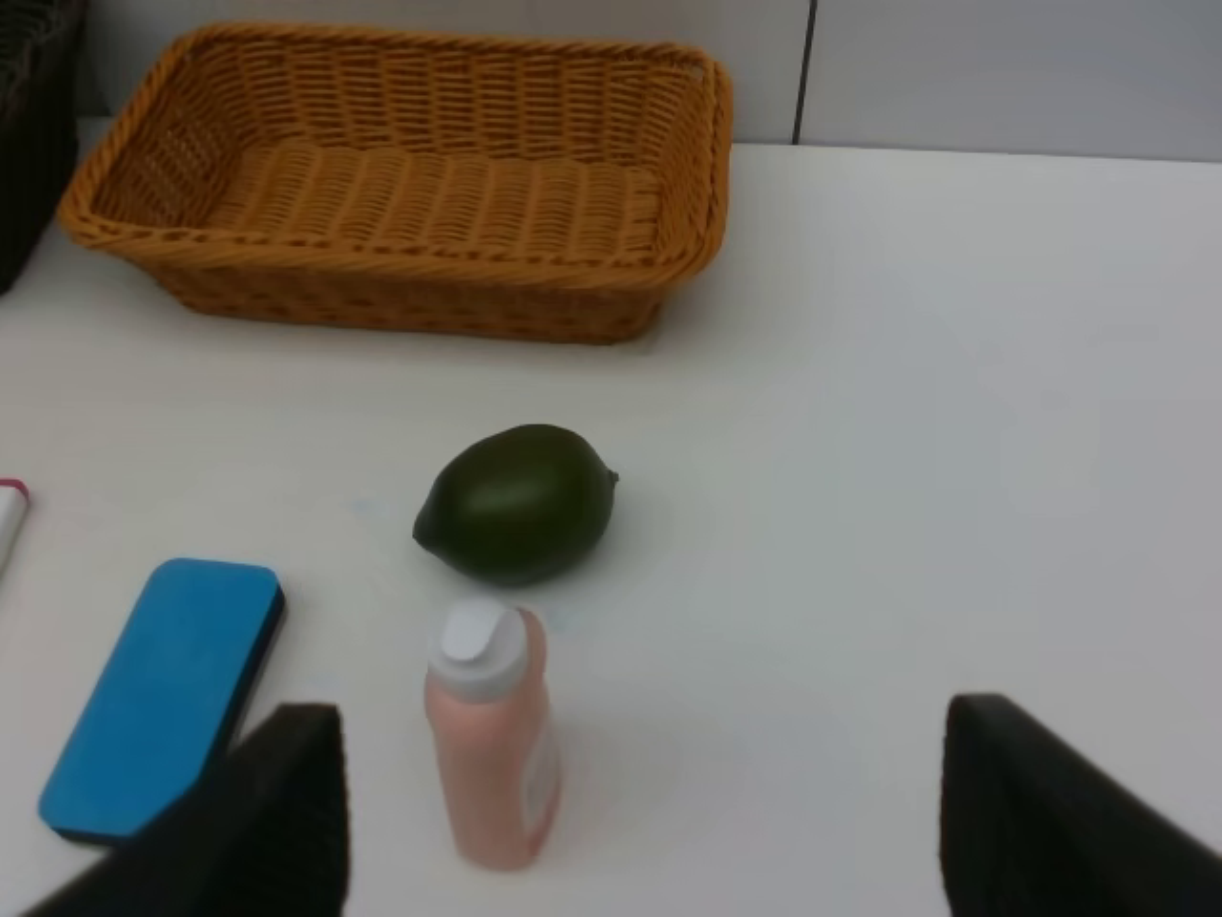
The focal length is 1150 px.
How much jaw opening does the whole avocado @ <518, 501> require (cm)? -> 6.3 cm
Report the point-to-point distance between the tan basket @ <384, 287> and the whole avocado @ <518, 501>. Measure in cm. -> 13.5 cm
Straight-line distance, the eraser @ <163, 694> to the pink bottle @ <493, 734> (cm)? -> 15.0 cm
